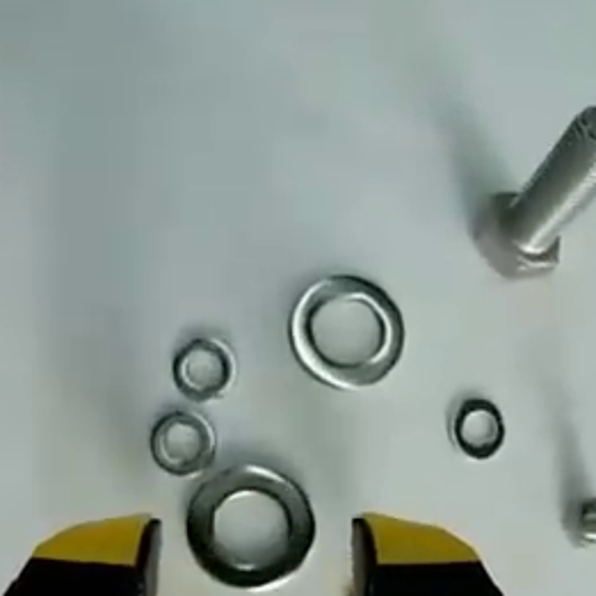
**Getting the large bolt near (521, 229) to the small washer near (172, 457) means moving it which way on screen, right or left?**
Left.

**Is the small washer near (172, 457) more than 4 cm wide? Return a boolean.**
False

